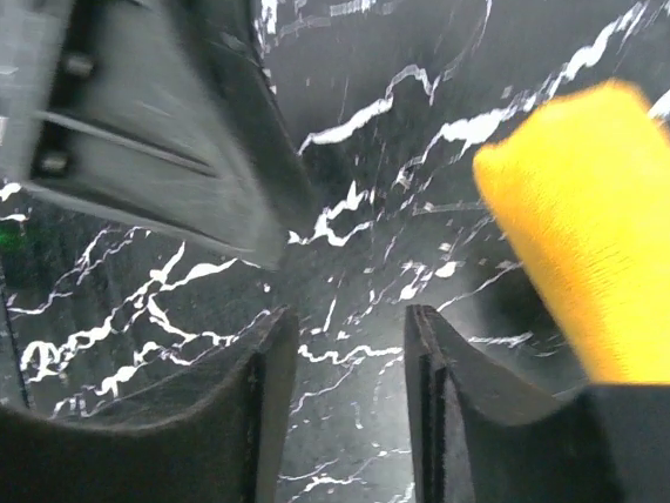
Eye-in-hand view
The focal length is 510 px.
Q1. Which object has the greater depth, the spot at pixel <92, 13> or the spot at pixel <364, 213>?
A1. spot at pixel <364, 213>

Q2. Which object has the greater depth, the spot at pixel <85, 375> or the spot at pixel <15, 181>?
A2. spot at pixel <85, 375>

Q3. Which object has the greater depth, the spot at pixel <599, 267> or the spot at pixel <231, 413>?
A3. spot at pixel <599, 267>

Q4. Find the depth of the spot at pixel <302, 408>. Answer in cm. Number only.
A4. 27.2

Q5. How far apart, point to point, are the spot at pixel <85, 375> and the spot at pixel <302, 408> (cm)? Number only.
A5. 16.3

